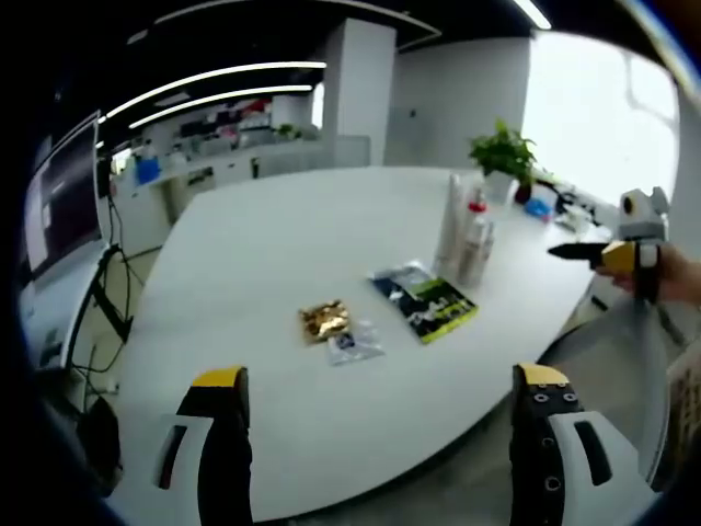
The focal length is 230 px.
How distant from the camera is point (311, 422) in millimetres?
190

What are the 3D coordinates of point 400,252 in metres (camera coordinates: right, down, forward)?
(0.055, -0.034, 0.467)

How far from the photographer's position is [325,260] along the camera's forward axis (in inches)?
16.80

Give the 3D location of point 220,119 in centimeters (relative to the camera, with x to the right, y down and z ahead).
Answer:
(-308.1, -302.2, 320.5)

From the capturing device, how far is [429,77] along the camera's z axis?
2.239 m

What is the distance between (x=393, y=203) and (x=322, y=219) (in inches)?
9.99

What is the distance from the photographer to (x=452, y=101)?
218.1 cm

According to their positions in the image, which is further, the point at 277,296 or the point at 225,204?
the point at 225,204

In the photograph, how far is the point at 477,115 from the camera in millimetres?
2039

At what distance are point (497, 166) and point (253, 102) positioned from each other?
203.24 inches

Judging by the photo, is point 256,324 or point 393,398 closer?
point 393,398

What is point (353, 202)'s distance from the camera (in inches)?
27.86

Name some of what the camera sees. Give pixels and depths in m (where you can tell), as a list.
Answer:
- small gold packet (324, 319): 0.306 m
- skincare products (464, 236): 0.354 m
- small clear packet (354, 344)
- white table (252, 285): 0.352 m
- potted plant (505, 157): 0.817 m

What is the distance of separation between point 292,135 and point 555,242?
5.189 m

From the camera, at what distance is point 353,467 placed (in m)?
0.155

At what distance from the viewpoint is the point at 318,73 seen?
3678 millimetres

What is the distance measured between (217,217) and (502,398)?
31.35 inches

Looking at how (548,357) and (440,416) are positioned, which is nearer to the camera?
(440,416)
